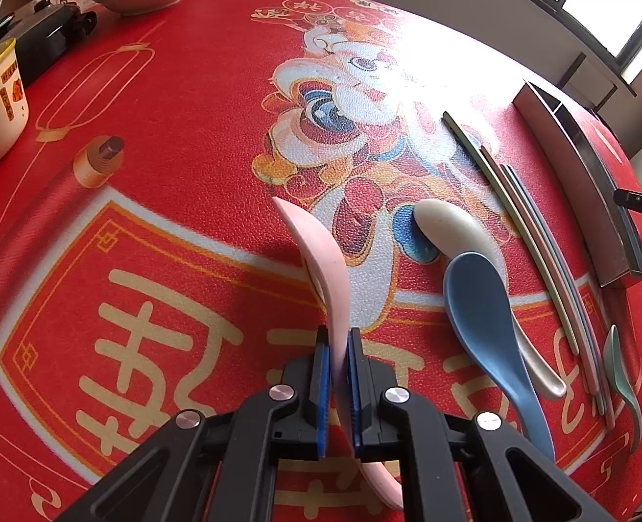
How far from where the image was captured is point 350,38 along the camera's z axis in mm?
274

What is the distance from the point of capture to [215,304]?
0.13 metres

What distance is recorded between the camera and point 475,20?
827 millimetres

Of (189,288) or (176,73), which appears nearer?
(189,288)

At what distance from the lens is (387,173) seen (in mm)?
182

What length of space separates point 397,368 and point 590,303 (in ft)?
0.64

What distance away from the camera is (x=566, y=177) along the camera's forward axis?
22.8 cm

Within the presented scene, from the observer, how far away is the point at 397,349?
134 mm

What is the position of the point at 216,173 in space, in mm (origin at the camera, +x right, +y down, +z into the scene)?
(-59, -49, 157)

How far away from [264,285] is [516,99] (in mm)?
393

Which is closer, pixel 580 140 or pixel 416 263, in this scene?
pixel 416 263

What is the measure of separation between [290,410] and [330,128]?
17.4 cm

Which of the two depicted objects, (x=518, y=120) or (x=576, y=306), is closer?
(x=576, y=306)

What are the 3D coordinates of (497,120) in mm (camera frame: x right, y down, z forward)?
(189, -151, 259)

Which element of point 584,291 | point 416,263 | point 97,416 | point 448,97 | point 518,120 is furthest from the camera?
point 518,120

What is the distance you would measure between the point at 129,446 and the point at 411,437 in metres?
0.11

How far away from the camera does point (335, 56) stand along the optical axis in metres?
0.24

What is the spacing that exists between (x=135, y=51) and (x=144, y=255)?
24.7 cm

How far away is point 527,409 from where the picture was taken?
0.11 m

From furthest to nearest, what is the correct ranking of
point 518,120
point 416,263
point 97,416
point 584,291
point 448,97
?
point 518,120
point 448,97
point 584,291
point 416,263
point 97,416

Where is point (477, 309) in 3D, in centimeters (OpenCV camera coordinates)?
(7.8, 2.4, 13.5)

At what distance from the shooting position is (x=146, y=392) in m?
0.10

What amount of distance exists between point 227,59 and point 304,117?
10.9 centimetres
